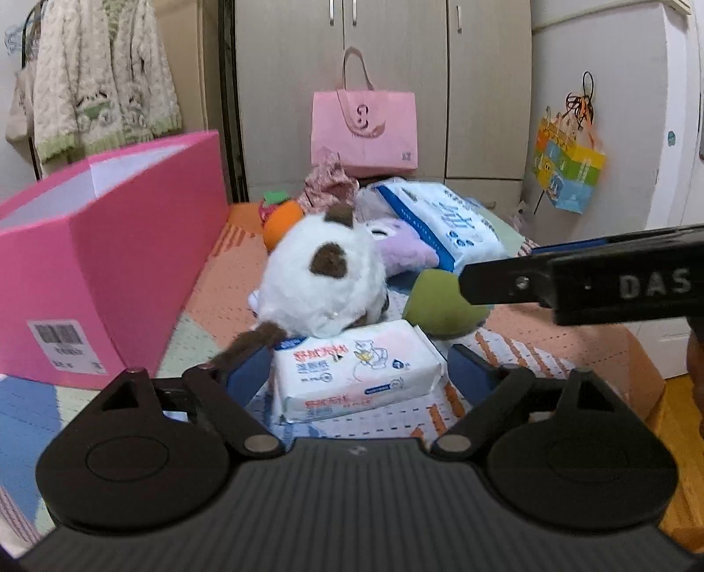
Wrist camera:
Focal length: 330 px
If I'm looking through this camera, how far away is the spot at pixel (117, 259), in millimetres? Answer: 138 millimetres.
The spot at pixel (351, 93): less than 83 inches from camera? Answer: Yes.
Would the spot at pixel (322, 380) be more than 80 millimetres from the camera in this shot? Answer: Yes.
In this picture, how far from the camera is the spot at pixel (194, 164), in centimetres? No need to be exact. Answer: 26 centimetres.
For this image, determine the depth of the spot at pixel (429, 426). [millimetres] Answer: 143 millimetres.
